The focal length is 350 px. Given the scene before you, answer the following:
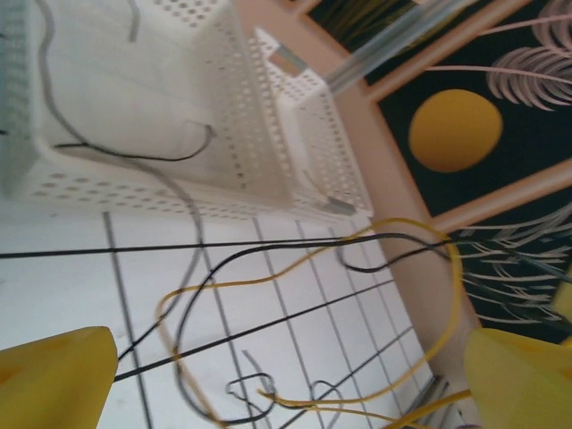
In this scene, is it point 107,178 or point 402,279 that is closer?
point 107,178

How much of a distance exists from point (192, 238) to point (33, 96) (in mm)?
194

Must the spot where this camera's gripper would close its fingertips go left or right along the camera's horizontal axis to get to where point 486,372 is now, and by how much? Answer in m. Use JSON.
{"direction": "right", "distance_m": 0.048}

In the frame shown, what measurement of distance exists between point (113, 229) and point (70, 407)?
0.253 meters

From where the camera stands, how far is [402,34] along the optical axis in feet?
2.598

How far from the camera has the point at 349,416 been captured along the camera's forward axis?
0.446 m

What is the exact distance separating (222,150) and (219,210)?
0.132 metres

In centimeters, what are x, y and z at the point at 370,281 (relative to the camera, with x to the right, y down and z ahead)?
(16.1, 12.2, 66.1)

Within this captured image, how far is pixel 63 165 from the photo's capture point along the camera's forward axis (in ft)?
0.686

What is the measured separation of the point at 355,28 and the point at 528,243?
1.849 feet

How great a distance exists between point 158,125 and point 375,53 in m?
0.625

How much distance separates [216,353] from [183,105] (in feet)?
0.989

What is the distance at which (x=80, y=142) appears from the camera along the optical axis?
31.4cm

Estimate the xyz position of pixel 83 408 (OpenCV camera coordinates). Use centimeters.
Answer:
(-4.7, 4.5, 8.1)

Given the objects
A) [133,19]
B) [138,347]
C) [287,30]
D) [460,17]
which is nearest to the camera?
[138,347]

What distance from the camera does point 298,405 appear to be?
386 millimetres

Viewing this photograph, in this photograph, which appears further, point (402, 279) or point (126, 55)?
point (402, 279)

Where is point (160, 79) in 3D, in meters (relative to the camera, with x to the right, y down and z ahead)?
(-0.153, -0.168, 0.434)

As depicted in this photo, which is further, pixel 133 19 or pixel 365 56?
pixel 365 56

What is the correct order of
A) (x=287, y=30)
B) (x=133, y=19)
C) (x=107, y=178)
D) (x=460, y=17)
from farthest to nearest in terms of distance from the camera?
(x=460, y=17)
(x=287, y=30)
(x=133, y=19)
(x=107, y=178)

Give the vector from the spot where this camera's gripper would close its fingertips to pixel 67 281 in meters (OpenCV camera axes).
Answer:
(-0.162, 0.014, 0.167)

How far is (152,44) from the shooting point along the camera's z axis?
1.476 feet

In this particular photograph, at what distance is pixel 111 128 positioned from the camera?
1.136 ft

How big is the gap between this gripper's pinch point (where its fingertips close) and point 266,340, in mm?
317

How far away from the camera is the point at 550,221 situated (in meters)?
0.654

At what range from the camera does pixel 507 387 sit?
0.078 metres

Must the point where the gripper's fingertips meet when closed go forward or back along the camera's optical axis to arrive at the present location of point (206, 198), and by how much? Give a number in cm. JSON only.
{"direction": "forward", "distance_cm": 21.0}
